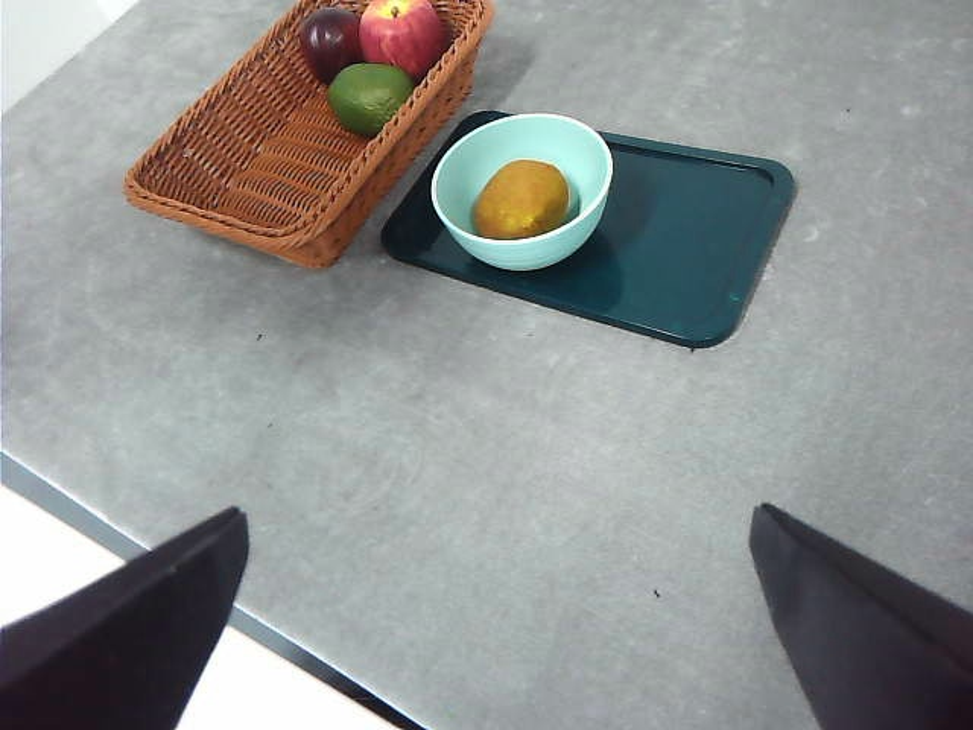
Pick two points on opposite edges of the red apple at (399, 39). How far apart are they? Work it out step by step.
Real size ~ 7.3 cm
Edges: (359, 39), (449, 39)
Size in the image = 449 - 359 = 90 px
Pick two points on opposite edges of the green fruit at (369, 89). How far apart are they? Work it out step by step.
Real size ~ 6.0 cm
Edges: (341, 124), (390, 65)
Size in the image = sqrt((390 - 341)**2 + (124 - 65)**2) = 77 px
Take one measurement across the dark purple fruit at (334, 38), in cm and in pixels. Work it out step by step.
Real size ~ 5.2 cm
Edges: (306, 55), (357, 26)
Size in the image = sqrt((357 - 306)**2 + (55 - 26)**2) = 59 px
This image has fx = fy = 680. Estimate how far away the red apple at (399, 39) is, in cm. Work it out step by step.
Depth = focal length * real size / size in the image = 680 * 7.3 / 90 = 55.2 cm
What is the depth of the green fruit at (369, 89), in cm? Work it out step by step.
Depth = focal length * real size / size in the image = 680 * 6.0 / 77 = 53.0 cm
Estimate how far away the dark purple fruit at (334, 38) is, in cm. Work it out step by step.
Depth = focal length * real size / size in the image = 680 * 5.2 / 59 = 59.9 cm
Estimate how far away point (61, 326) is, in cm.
54.2
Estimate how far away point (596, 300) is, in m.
0.456
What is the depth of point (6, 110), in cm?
74.7
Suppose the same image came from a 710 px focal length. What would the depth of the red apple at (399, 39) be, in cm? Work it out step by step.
Depth = focal length * real size / size in the image = 710 * 7.3 / 90 = 57.6 cm
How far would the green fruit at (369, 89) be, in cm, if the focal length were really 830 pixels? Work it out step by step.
Depth = focal length * real size / size in the image = 830 * 6.0 / 77 = 64.7 cm
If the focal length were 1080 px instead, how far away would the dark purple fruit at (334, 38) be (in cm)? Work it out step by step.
Depth = focal length * real size / size in the image = 1080 * 5.2 / 59 = 95.2 cm
